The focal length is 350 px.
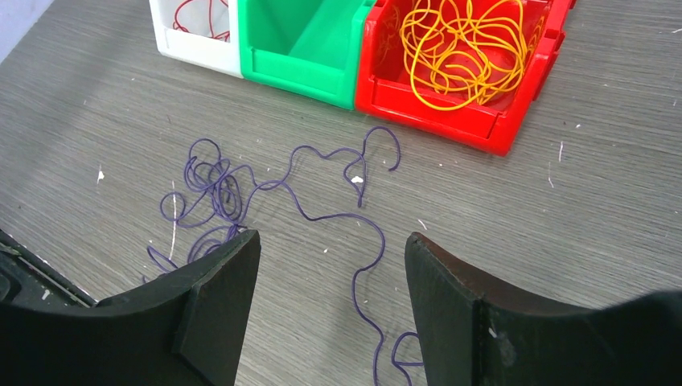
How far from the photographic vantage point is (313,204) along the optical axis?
29.1 centimetres

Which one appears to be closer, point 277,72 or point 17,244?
point 277,72

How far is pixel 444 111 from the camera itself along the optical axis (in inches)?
9.57

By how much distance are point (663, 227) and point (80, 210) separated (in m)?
0.496

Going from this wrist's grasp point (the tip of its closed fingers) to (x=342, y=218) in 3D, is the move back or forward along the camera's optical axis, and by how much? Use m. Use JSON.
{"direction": "forward", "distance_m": 0.130}

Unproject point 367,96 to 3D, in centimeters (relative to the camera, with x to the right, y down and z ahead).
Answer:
(2.4, -7.8, 26.7)

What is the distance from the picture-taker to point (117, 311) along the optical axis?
6.3 cm

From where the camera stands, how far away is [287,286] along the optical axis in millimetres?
271

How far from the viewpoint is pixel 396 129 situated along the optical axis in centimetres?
29.6

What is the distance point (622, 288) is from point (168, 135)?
1.326ft

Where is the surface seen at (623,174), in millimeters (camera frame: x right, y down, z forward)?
(198, -15, 237)

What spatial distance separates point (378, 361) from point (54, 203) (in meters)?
0.376

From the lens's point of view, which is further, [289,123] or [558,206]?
[289,123]

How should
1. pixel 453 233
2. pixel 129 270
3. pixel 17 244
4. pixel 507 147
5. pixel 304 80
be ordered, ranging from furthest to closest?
pixel 17 244, pixel 129 270, pixel 304 80, pixel 453 233, pixel 507 147

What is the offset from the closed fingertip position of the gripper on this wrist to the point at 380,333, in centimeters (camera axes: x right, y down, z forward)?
(3.3, 7.6, 9.1)

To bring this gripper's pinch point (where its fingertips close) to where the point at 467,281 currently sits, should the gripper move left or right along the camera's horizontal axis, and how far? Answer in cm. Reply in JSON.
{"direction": "right", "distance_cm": 3.7}

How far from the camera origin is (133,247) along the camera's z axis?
1.060 ft

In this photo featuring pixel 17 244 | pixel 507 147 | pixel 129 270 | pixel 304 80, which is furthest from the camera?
pixel 17 244

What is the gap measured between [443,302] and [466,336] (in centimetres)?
1.6

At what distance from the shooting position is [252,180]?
29.8cm

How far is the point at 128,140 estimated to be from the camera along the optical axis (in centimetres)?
37.8

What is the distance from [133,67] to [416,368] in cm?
45.2

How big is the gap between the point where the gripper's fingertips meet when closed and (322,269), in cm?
12.5

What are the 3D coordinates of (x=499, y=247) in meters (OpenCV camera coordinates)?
(0.114, 0.035, 0.241)

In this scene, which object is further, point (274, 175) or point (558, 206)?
point (274, 175)

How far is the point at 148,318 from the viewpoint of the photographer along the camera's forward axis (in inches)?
2.50

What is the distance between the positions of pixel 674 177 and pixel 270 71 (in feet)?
1.018
